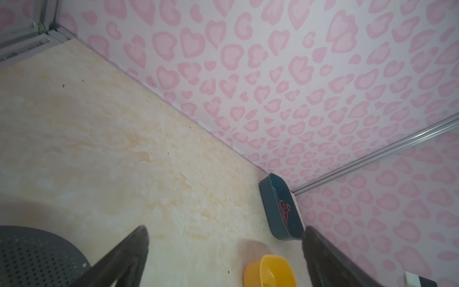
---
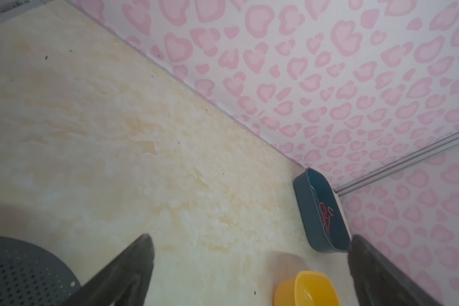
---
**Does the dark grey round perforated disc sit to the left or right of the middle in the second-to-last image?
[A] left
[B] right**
A

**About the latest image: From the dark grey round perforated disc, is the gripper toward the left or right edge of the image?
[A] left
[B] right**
B

